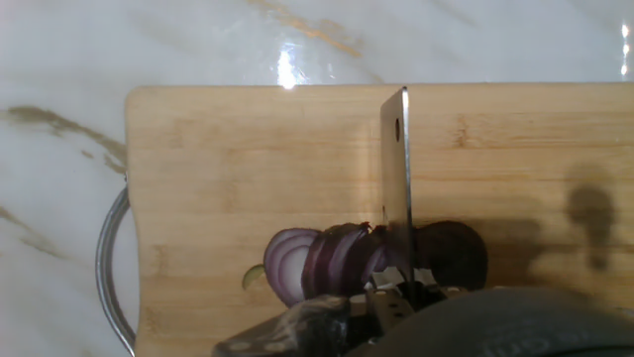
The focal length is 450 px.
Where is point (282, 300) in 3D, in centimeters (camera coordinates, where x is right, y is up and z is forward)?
(-2.5, -7.4, 27.7)

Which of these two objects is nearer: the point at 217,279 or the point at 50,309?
the point at 217,279

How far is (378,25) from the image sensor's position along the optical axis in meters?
0.29

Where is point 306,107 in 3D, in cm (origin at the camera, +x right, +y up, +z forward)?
(-1.0, 4.5, 27.2)

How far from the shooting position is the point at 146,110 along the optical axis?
0.899 feet

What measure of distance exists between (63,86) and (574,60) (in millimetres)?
327

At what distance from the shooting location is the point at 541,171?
271 millimetres

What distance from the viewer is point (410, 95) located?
27.0 cm

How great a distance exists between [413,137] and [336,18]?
0.299ft

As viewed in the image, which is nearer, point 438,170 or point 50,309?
point 438,170

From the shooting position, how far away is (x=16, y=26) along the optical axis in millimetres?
290

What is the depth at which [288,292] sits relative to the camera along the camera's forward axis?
273 mm

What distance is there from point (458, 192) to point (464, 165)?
0.02 m

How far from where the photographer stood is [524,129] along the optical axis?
0.27 meters

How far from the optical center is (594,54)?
28.4 cm

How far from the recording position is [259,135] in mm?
274

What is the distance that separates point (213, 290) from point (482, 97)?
0.666 ft

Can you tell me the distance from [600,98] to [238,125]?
21.7cm

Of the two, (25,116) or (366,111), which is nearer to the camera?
(366,111)

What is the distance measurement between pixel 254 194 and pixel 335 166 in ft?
0.17

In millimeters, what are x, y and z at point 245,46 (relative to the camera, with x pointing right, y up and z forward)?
(-50, 87, 289)
